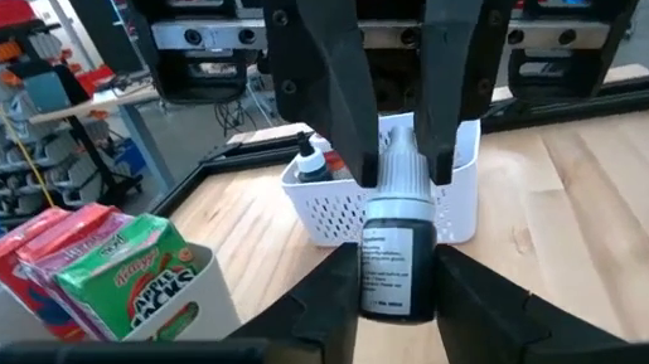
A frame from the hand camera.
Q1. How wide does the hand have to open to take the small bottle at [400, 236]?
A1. 0.017 m

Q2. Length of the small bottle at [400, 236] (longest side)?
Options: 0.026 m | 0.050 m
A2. 0.050 m

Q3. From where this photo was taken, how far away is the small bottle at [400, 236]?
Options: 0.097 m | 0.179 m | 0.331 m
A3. 0.097 m

